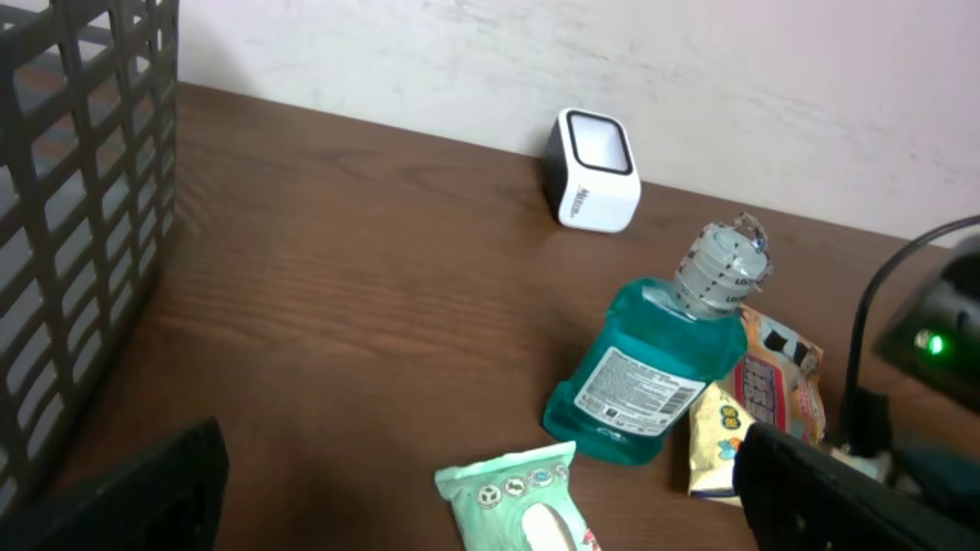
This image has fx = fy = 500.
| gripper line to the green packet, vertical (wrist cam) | Down 14.7 cm. |
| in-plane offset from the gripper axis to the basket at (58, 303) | Left 16.6 cm, down 2.1 cm. |
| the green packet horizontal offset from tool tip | Right 1.1 cm. |
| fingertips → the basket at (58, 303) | 19.2 cm. |
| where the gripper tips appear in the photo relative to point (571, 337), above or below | Below. |
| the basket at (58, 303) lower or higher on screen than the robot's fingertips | Higher. |
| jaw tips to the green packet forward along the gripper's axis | 10.3 cm. |
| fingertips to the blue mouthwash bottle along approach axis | 14.7 cm. |
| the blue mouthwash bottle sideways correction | Right 9.3 cm. |
